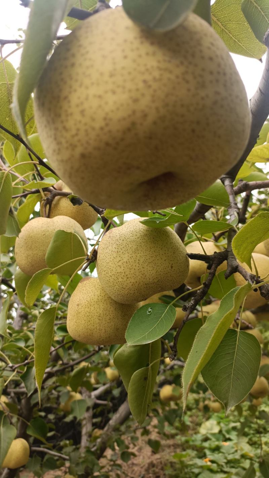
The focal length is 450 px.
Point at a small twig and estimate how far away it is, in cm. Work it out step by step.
Location: (197, 297)
Edges: (169, 357), (223, 250)
Size in the image = √((223 - 169)² + (357 - 250)²) = 120 px
Actual size ≈ 10.7 cm
Distance from the camera = focal length · actual size / size in the image = 450 · 10.7 / 120 = 40.1 cm
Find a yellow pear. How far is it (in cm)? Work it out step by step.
Location: (141, 112)
Edges: (36, 106), (248, 116)
Size in the image = √((248 - 36)² + (116 - 106)²) = 212 px
Actual size ≈ 9.7 cm
Distance from the camera = focal length · actual size / size in the image = 450 · 9.7 / 212 = 20.6 cm
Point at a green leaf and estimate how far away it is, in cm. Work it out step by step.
Location: (212, 336)
Edges: (184, 406), (247, 283)
Size in the image = √((247 - 184)² + (406 - 283)²) = 138 px
Actual size ≈ 8.5 cm
Distance from the camera = focal length · actual size / size in the image = 450 · 8.5 / 138 = 27.7 cm
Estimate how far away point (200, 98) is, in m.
0.20
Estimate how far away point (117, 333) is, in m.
0.44
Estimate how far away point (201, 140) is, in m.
0.21
